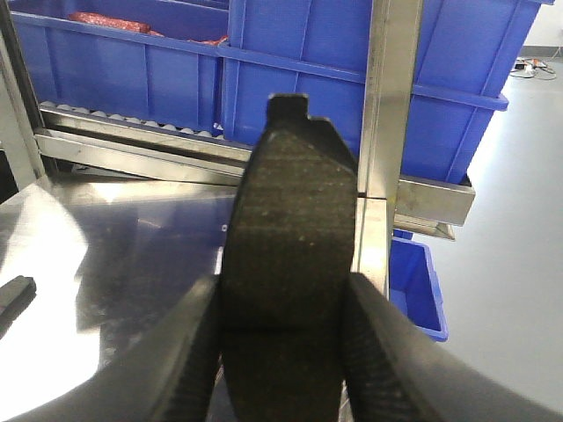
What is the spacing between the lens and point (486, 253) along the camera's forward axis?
204.0cm

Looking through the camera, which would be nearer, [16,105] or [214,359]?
[214,359]

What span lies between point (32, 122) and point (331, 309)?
81.1 centimetres

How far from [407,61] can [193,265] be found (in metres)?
0.402

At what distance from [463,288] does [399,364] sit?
193.7 cm

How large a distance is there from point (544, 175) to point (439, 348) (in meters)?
3.039

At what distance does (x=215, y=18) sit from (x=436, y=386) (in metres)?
1.090

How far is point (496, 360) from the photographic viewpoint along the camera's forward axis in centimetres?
152.0

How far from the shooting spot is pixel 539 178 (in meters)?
2.649

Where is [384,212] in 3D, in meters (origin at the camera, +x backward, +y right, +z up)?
(-0.679, 0.159, -0.024)

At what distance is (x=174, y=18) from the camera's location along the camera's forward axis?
106.0 centimetres

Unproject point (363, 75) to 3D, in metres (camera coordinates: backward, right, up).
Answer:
(-0.709, 0.132, 0.198)

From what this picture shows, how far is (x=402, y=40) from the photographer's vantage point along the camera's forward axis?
1.940 ft

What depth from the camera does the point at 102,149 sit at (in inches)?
30.15

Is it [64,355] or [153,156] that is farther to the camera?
[153,156]

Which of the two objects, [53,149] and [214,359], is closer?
[214,359]

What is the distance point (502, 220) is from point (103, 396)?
8.204 feet

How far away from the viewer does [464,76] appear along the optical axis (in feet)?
2.265

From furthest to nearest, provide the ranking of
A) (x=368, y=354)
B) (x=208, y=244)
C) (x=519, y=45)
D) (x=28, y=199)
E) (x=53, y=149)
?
(x=53, y=149), (x=28, y=199), (x=519, y=45), (x=208, y=244), (x=368, y=354)

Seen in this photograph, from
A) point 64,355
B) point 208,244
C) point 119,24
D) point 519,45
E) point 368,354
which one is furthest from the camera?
point 119,24

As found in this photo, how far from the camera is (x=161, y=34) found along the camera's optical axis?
1079 millimetres

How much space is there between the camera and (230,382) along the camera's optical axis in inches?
4.67

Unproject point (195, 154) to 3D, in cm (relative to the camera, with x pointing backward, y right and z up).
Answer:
(-79.3, -15.8, 7.8)
